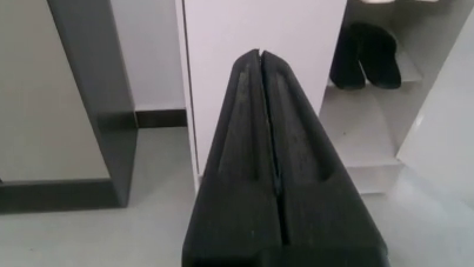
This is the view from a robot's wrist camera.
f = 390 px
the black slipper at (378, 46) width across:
8.7 cm.
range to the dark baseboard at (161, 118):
116.8 cm.
